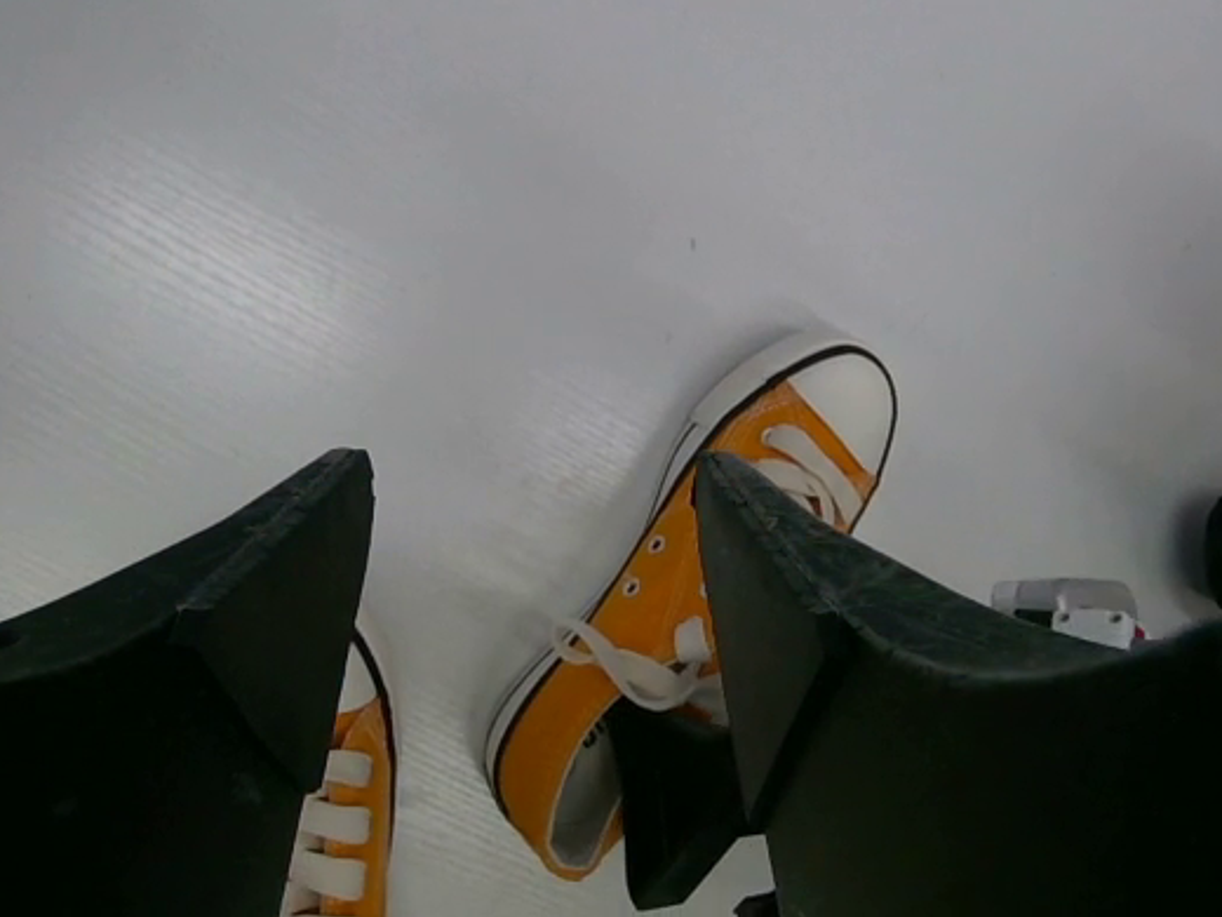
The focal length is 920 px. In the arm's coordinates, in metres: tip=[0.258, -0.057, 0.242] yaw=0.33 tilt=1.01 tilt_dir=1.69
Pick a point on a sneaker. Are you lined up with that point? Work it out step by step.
Sneaker: at (804, 412)
Where the gripper would land if lowered straight down: (369, 455)
Gap right in the picture ≈ 0.172 m
Gap up in the picture ≈ 0.016 m
Picture right, in the arm's axes = (cos(yaw), sin(yaw)) = (cos(0.33), sin(0.33)) = (0.946, 0.324)
Picture up, in the arm's axes = (-sin(yaw), cos(yaw)) = (-0.324, 0.946)
Move = gap right × picture right + gap up × picture up = 0.172 × (0.946, 0.324) + 0.016 × (-0.324, 0.946) = (0.158, 0.071) m
Goal = tip + move = (0.258, -0.057) + (0.158, 0.071) = (0.416, 0.014) m
Length of the move = √(0.158² + 0.071²) = 0.173 m
Lined up (within 0.02 m)? 0.173 ≥ 0.02, so no
